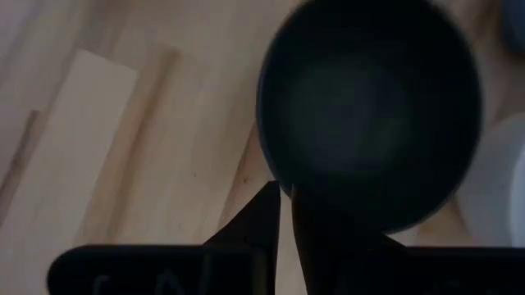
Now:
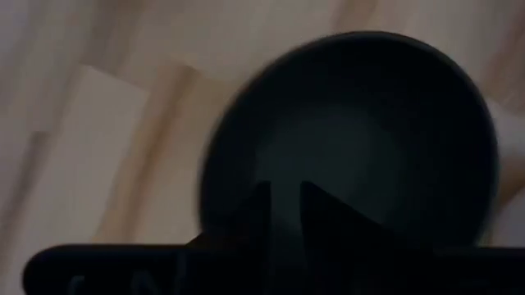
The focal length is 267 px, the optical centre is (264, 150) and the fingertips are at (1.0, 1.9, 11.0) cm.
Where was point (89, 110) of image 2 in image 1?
[82, 89]
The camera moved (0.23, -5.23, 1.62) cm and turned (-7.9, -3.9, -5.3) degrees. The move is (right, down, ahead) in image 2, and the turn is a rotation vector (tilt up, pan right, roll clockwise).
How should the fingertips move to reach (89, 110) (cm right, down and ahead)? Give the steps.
In image 1: (82, 89)
Lens distortion: small
Without the rotation = (82, 89) rotated by (7.9, 3.9, 5.3) degrees = (108, 36)
Parallax in y = 36 - 110 = -74 px
Pixels from centre = 36 - 150 = -114 px
Depth = (focal length * move down - pixels from centre * move ahead) / parallax = (267 * (-5.23) - (-114) * 1.62) / (-74) = (-1396.41 - (-184.68)) / (-74) = -1211.73 / (-74) = 16.4 cm
Right of the camera: about -10.9 cm
Down from the camera: about -2.5 cm
Offset = (right, down, depth) - fingertips = (-10.9, -2.5, 16.4) - (1.0, 1.9, 11.0) = (-11.9, -4.4, 5.4) cm
Is that point where the fingertips would close? no
